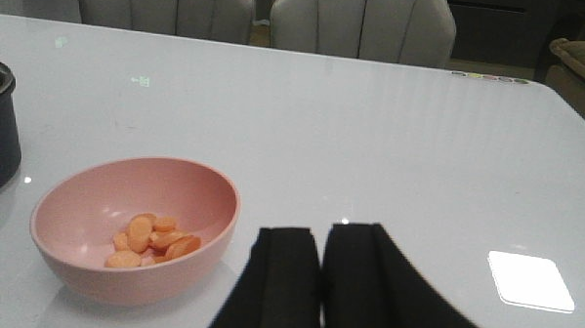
The side-to-side move that centers the gripper on the pink bowl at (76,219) is 0.17 m to the left.
The camera is separated from the pink bowl by 0.35 m.
